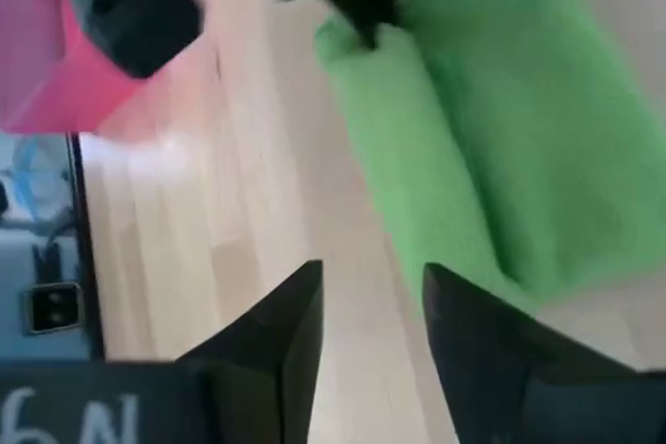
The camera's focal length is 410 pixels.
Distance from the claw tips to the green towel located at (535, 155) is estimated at 10.3 centimeters.
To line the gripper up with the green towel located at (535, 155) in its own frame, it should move 7.3 centimeters right and 2.1 centimeters up.
